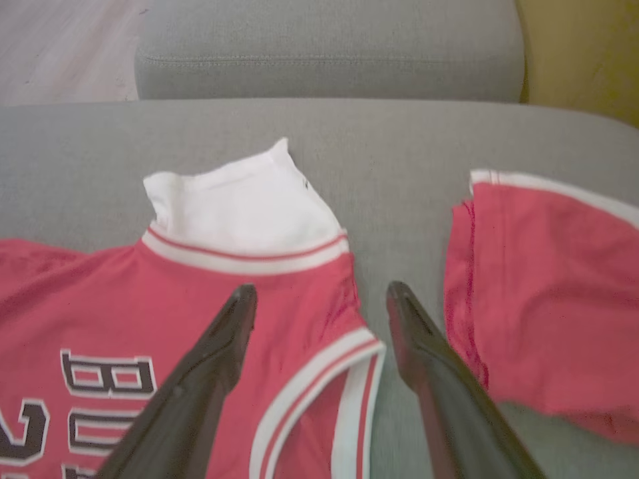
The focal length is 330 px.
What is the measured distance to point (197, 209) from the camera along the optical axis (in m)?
0.26

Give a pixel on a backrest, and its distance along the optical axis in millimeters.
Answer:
(328,52), 441 millimeters

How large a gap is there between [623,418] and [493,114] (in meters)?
0.28

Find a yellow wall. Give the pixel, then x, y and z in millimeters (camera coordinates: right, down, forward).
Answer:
(634, 67), at (342, -187, 355)

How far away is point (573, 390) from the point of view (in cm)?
16.9

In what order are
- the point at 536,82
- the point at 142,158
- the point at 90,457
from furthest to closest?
the point at 536,82
the point at 142,158
the point at 90,457

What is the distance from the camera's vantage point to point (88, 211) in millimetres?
283

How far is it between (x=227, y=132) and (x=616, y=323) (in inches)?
13.29

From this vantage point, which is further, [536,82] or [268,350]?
[536,82]

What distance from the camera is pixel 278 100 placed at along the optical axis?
358 millimetres

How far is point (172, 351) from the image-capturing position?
0.21 meters

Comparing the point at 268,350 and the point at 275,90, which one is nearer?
the point at 268,350

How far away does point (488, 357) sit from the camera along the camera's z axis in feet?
0.57

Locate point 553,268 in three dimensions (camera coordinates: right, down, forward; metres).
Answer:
(0.137, 0.017, 0.190)

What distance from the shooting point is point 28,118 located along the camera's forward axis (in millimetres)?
373

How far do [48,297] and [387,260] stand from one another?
0.818ft

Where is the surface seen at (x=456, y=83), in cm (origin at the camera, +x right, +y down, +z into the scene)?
(17.8, -20.2, 44.1)

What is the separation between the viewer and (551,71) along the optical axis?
0.42 meters

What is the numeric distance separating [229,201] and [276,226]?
0.159 ft
